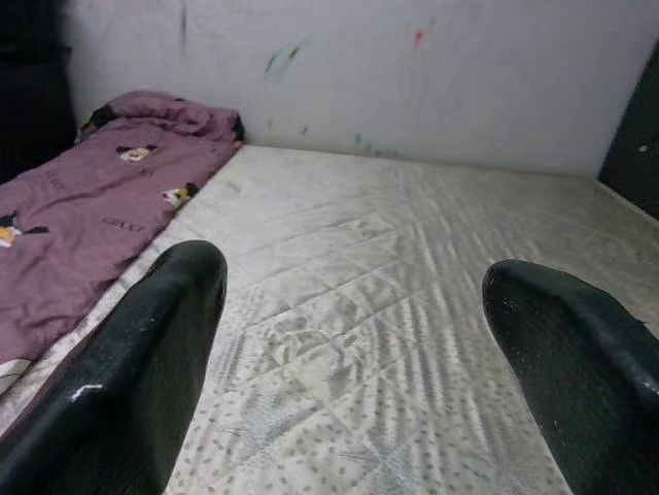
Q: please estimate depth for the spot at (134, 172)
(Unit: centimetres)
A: about 106.4 centimetres
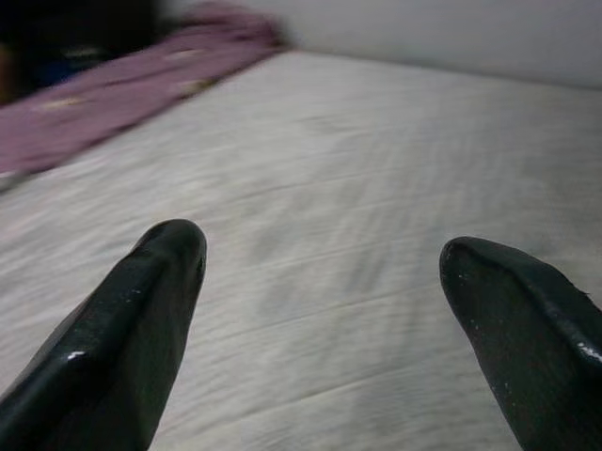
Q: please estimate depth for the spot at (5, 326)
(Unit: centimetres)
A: about 47.1 centimetres
